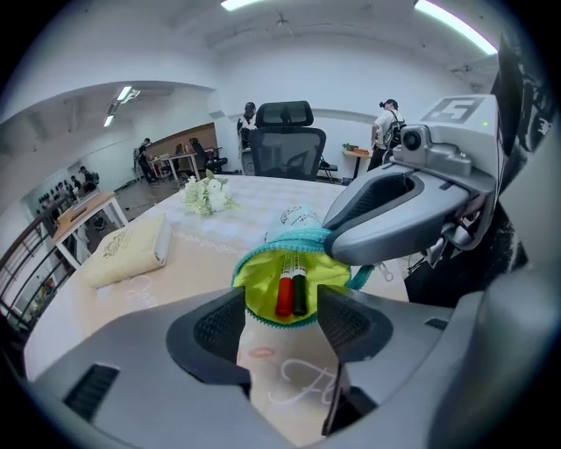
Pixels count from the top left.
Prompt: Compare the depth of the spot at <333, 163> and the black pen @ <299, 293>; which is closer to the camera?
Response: the black pen @ <299, 293>

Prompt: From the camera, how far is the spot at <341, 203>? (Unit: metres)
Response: approximately 0.117 m

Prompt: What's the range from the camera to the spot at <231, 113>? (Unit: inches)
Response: approximately 102.8 in

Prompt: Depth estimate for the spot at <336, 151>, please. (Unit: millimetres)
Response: approximately 2543 mm

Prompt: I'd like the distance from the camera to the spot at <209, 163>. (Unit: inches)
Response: approximately 115.7 in

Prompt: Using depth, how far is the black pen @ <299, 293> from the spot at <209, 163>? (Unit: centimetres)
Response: approximately 370.2 cm

